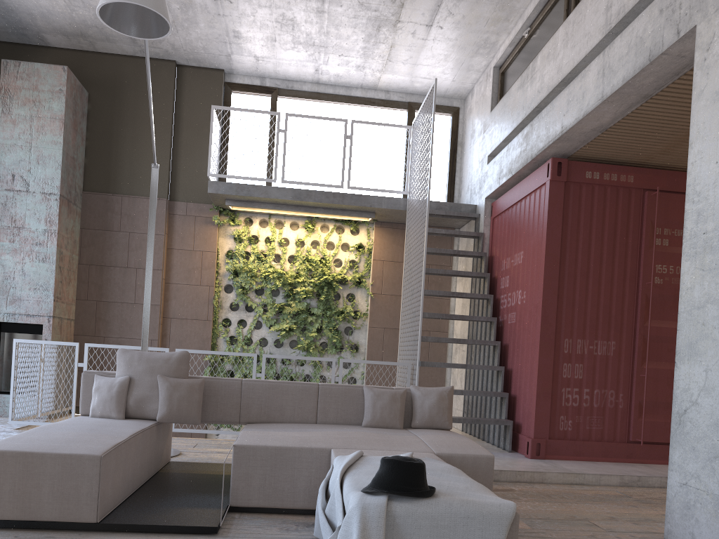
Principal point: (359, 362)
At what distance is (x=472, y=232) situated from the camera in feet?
26.7

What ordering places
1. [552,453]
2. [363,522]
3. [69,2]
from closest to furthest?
[363,522] < [552,453] < [69,2]

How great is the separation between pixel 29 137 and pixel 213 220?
248 cm

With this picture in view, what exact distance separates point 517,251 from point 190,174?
16.0 ft

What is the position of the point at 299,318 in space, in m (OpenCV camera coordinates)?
(-0.90, -0.66, 9.24)

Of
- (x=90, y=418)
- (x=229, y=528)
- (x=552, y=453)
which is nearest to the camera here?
(x=229, y=528)

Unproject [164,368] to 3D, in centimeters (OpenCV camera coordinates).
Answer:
(-150, 5, 473)

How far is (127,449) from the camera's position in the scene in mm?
3794

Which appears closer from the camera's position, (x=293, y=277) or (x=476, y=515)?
(x=476, y=515)

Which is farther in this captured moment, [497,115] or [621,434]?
[497,115]

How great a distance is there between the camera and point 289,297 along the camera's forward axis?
9235 millimetres

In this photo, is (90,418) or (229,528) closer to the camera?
(229,528)

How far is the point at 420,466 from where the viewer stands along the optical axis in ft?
8.18

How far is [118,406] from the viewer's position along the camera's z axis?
4626 mm

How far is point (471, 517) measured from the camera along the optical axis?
2.41 m

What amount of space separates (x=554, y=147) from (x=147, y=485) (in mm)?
4931

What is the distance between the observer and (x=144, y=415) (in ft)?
15.5

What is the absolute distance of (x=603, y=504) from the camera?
479 centimetres

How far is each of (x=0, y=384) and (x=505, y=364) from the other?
642 cm

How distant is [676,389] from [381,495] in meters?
2.39

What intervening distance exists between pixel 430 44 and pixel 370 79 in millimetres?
1334

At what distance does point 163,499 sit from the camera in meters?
3.90

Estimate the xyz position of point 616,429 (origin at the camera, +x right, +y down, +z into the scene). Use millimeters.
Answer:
(2688, 701, 6450)
